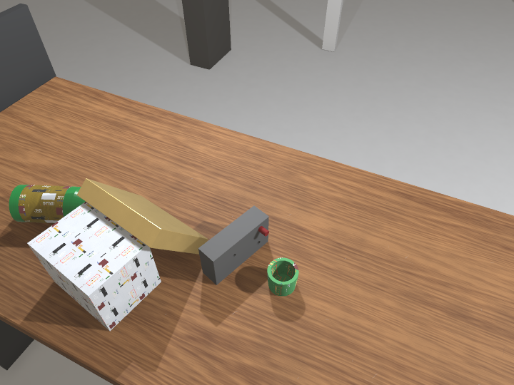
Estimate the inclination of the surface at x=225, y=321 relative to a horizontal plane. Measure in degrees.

0°

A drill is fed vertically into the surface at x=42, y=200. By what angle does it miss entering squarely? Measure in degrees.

30°

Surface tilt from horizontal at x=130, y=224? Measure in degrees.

36°

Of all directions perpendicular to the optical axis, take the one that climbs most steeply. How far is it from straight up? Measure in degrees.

47°

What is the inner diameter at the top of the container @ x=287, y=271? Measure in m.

0.034 m

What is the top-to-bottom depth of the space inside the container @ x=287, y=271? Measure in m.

0.033 m

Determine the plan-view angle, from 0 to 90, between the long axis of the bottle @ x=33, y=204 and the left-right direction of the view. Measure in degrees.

3°

